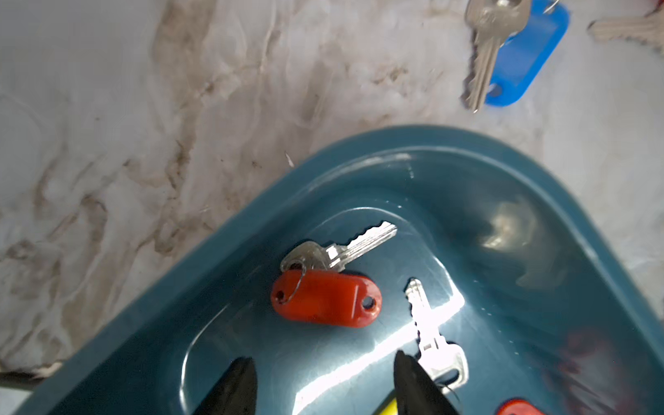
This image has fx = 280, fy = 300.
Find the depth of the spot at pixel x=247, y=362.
9.0 cm.
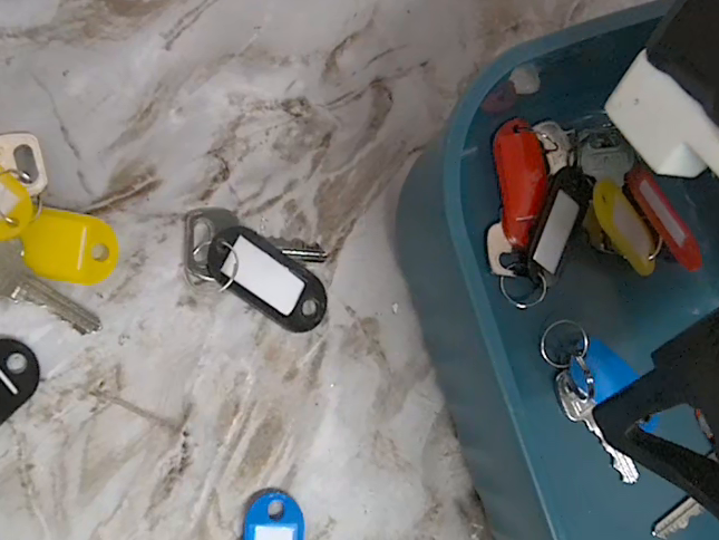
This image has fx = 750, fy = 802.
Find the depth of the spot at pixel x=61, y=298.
24.2 cm.
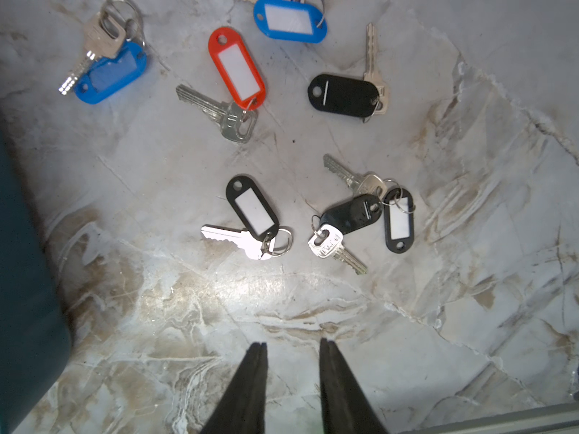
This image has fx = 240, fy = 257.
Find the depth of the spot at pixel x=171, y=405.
20.2 cm.
